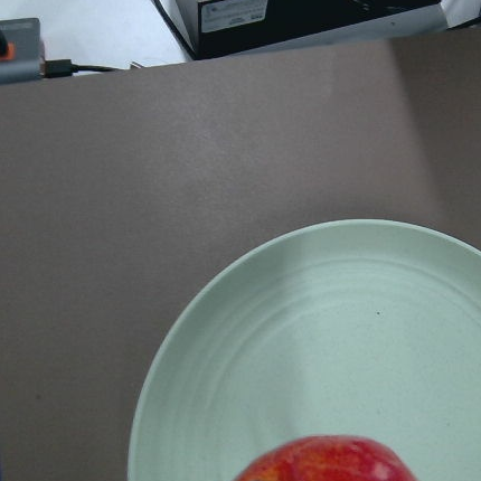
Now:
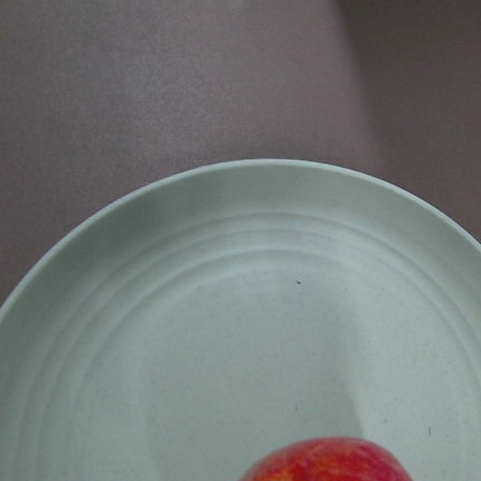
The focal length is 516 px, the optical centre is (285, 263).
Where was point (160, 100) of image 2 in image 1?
[267, 169]
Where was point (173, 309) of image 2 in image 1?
[283, 333]
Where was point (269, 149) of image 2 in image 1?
[351, 207]
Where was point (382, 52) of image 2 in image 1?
[439, 127]
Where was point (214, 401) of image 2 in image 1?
[314, 405]
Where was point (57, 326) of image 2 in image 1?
[202, 344]
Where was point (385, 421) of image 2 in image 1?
[448, 425]
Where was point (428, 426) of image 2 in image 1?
out of view
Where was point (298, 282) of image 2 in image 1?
[377, 313]
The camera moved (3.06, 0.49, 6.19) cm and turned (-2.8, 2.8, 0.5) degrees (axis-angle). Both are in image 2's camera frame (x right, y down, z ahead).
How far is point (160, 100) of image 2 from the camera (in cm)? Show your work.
In image 1: (267, 169)
Lens distortion: small
Corrected for the turn = (267, 169) rotated by (2.8, -2.8, -0.5) degrees = (240, 143)
Disparity in x = 240 - 160 = 80 px
Pixels from centre = 240 - 285 = -45 px
Depth = (focal length * move right - pixels from centre * move ahead) / disparity = (516 * 3.06 - (-45) * 6.19) / 80 = (1578.96 - (-278.55)) / 80 = 1857.51 / 80 = 23.2 cm
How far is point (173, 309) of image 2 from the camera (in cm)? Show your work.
In image 1: (283, 333)
Lens distortion: small
Corrected for the turn = (283, 333) rotated by (2.8, -2.8, -0.5) degrees = (258, 308)
Disparity in x = 258 - 173 = 85 px
Pixels from centre = 258 - 285 = -27 px
Depth = (focal length * move right - pixels from centre * move ahead) / disparity = (516 * 3.06 - (-27) * 6.19) / 85 = (1578.96 - (-167.13)) / 85 = 1746.09 / 85 = 20.5 cm
